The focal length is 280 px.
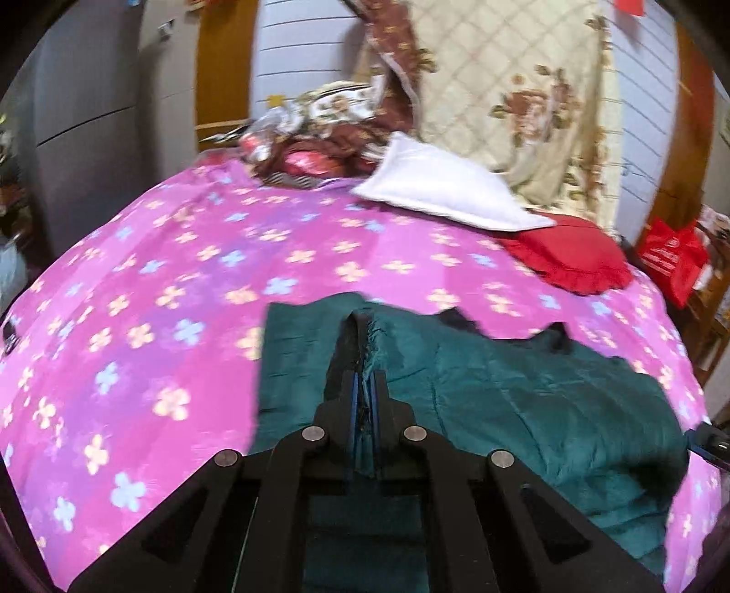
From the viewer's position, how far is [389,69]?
1.964ft

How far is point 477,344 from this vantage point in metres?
0.227

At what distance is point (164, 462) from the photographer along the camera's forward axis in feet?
0.536

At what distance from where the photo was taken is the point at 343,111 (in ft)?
2.305

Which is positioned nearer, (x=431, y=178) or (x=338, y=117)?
(x=431, y=178)

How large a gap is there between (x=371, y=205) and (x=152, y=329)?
47.3cm

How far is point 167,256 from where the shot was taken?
37.6cm

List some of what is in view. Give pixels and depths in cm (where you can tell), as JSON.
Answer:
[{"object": "red bag", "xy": [670, 259]}, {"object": "pink flowered bed cover", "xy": [159, 296], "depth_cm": 30.8}, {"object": "cream flowered quilt", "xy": [524, 91], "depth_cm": 54.5}, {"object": "dark green quilted jacket", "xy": [524, 402], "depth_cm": 17.7}, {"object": "white pillow", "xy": [446, 187], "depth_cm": 54.5}, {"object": "red frilled cushion", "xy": [570, 259], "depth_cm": 43.2}]

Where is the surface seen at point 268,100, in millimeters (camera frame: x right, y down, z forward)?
(-372, -789, 813)

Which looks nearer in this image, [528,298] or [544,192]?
[528,298]

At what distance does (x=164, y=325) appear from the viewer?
0.274m

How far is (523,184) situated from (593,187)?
0.257 metres

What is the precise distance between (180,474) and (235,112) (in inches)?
49.87

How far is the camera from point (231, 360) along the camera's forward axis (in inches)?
10.06

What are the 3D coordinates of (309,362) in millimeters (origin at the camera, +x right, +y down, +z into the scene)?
(-41, 41, 198)

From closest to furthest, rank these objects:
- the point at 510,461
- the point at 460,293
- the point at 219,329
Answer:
the point at 510,461 < the point at 219,329 < the point at 460,293

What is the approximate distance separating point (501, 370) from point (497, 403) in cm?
3.6

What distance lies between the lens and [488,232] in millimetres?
550
